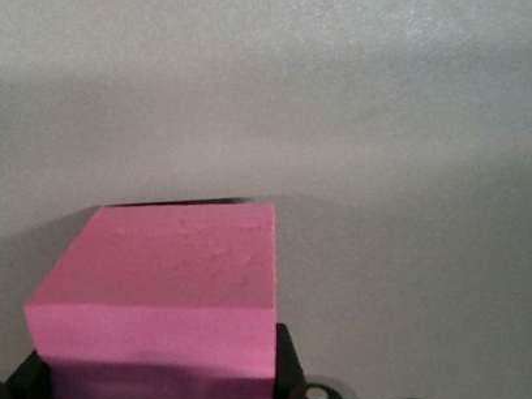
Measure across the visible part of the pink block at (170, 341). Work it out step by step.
True size ≈ 5.8 cm
Opposite edges: (34, 343), (274, 340)
Apparent size = sqrt((274 - 34)^2 + (343 - 340)^2) = 240 px
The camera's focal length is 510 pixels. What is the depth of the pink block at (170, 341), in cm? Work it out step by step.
Depth = focal length * true size / apparent size = 510 * 5.8 / 240 = 12.3 cm
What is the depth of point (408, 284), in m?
0.190
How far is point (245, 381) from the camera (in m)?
0.115
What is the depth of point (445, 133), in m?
0.176
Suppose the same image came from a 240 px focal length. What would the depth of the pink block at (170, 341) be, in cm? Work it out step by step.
Depth = focal length * true size / apparent size = 240 * 5.8 / 240 = 5.8 cm
